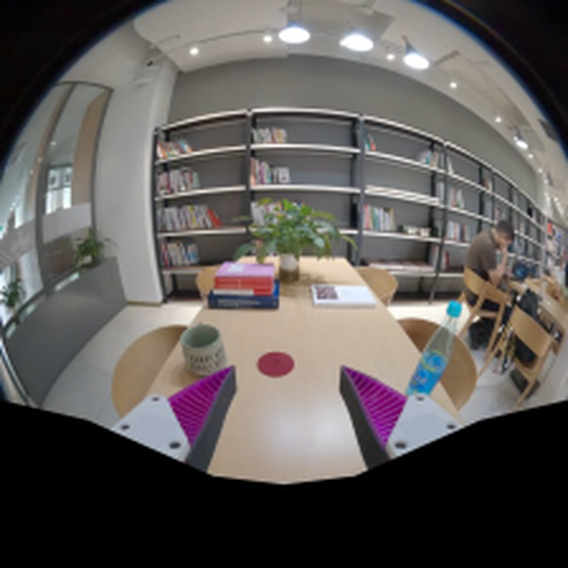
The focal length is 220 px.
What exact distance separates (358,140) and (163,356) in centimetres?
225.5

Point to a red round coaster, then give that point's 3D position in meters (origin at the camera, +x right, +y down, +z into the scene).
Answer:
[275,363], at (-0.023, 0.192, 0.507)

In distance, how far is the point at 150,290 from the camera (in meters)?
2.224

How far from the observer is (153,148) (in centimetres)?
173.2

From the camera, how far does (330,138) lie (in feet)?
6.441

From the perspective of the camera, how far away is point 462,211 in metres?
1.922

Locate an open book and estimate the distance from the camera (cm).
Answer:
(343, 295), 83.3 cm

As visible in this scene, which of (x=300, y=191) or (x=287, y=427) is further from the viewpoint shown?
(x=300, y=191)

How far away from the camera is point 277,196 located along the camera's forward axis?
220.9cm

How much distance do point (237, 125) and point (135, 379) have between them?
8.029 ft

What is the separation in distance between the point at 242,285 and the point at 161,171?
85.33 inches

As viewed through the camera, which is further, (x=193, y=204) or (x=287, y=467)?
(x=193, y=204)

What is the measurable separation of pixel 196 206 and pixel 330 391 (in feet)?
7.233

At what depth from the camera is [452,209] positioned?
192.0 cm

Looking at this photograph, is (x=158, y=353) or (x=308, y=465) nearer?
(x=308, y=465)

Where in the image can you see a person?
(488, 262)

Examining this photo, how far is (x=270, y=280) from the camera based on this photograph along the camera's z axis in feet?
2.462

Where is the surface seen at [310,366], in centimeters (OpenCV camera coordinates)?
(6.2, 19.9, 50.4)

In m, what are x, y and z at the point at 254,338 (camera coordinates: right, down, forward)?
(-0.085, 0.156, 0.611)

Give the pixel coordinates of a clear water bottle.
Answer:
[437, 353]

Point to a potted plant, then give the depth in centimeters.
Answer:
(287, 234), 84.9 centimeters

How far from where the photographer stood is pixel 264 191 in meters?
2.188

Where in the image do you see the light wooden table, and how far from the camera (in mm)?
(285, 412), 379 mm
